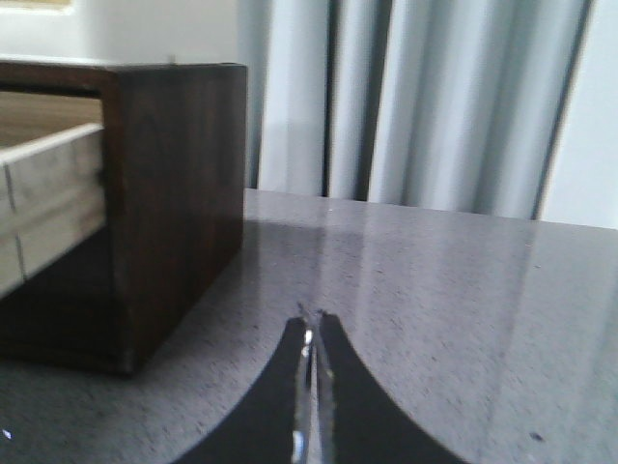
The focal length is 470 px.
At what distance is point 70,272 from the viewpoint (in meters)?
0.306

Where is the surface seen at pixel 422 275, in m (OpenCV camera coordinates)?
(0.119, 0.059, 0.514)

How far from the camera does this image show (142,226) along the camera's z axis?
30.9cm

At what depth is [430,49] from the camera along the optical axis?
2.244 feet

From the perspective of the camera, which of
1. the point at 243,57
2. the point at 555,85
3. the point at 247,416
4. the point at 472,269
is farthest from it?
the point at 243,57

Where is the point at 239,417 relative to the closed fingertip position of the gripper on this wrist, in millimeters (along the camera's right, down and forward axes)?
(-12, -1, -42)

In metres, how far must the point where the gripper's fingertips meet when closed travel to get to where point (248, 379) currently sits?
0.234

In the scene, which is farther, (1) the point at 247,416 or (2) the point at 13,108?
(2) the point at 13,108

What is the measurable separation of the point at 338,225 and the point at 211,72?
0.308 meters

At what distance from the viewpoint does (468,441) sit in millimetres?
290

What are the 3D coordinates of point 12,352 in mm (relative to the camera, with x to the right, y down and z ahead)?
(-211, 92, 335)

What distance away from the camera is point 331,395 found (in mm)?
80

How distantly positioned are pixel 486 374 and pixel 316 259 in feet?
0.766

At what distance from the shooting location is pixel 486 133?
716 millimetres

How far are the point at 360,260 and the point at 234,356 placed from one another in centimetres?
22.6

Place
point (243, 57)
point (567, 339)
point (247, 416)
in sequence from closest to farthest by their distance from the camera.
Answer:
1. point (247, 416)
2. point (567, 339)
3. point (243, 57)

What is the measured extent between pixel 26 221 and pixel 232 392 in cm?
16.9

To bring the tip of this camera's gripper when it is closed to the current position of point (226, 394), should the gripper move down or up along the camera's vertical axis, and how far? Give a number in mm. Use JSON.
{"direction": "down", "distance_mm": 83}

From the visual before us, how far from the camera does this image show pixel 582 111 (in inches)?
26.23

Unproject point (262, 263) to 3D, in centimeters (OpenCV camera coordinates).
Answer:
(-5.6, 4.6, 51.9)

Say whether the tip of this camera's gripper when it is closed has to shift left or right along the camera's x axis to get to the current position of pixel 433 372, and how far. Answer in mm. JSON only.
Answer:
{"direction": "right", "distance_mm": 88}

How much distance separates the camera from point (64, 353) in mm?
328

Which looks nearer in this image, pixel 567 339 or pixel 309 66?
pixel 567 339

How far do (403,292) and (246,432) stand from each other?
0.418 metres

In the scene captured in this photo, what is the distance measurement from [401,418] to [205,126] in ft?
1.162

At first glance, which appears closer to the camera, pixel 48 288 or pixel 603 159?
pixel 48 288

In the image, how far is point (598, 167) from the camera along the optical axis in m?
0.684
